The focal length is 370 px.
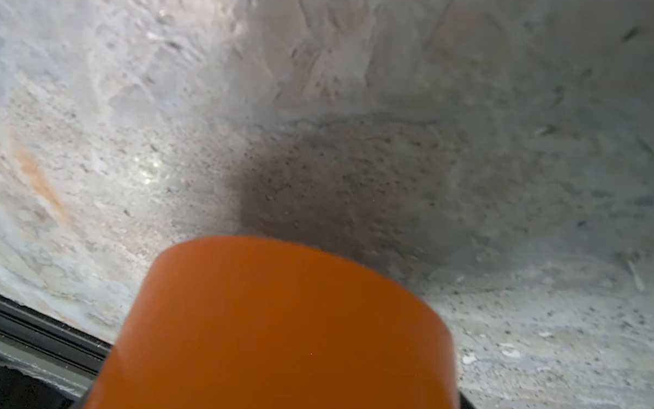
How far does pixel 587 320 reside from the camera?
111 mm

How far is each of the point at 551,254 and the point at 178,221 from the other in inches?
3.64

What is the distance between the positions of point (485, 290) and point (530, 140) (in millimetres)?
46

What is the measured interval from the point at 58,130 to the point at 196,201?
0.04 meters

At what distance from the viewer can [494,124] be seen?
0.237 ft

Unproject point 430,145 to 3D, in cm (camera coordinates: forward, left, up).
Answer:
(7.6, -2.0, 1.1)

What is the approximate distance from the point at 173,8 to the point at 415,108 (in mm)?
47

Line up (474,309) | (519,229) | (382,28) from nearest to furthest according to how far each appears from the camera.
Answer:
(382,28), (519,229), (474,309)

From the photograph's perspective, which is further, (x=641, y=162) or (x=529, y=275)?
(x=529, y=275)

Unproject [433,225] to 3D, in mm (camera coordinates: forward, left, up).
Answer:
(92, -24, -4)

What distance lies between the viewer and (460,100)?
69 millimetres

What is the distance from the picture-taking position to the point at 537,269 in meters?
0.10

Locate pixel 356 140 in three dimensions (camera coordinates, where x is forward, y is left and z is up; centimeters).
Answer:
(7.7, -0.5, 1.3)

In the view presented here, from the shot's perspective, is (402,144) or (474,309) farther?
(474,309)

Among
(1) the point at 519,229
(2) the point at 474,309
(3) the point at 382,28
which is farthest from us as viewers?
(2) the point at 474,309

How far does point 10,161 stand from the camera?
0.297 ft

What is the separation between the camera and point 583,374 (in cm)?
13.0

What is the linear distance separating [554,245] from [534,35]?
0.159 ft

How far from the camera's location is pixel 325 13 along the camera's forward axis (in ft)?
0.20

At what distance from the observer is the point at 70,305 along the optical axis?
0.490 ft

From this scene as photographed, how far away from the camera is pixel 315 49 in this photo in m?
0.06

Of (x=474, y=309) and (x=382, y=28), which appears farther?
(x=474, y=309)

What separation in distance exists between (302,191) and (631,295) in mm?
80
